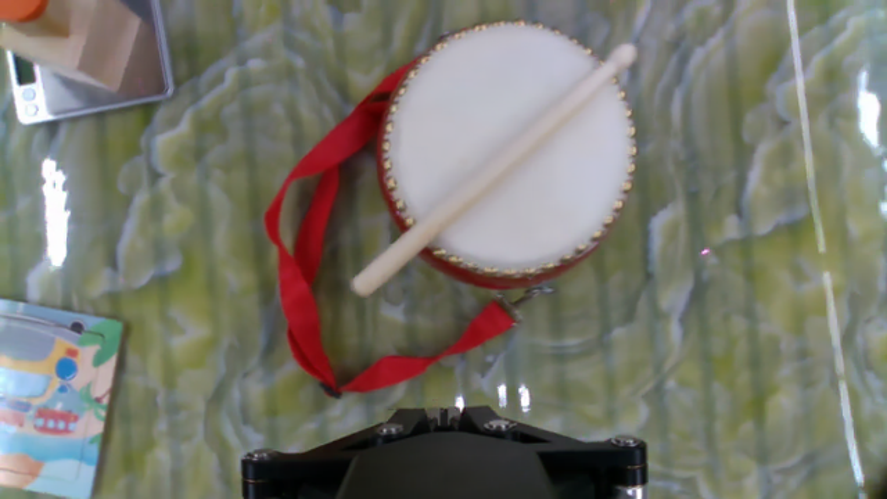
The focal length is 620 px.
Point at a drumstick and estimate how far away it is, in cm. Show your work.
Position in the image: (417, 237)
Edges: (355, 292), (635, 47)
Apparent size = sqrt((635 - 355)**2 + (292 - 47)**2) = 372 px
Physical size ~ 22.8 cm
Depth = focal length * physical size / apparent size = 620 * 22.8 / 372 = 38.0 cm
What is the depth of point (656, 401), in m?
0.511
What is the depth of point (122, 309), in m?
0.508
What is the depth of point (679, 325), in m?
0.511
